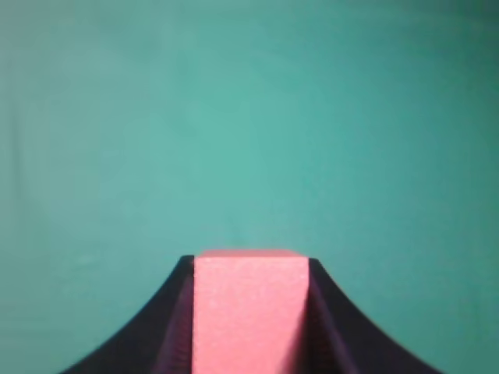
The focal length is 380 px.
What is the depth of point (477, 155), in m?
0.303
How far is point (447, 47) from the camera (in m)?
0.328
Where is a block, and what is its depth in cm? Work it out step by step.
Position in the image: (250, 292)
Opposite edges: (193, 311), (305, 312)
Apparent size = √((305 − 193)² + (312 − 311)²) = 112 px
Actual size ≈ 3.0 cm
Depth = focal length × actual size / apparent size = 380 × 3.0 / 112 = 10.2 cm
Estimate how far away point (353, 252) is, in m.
0.274
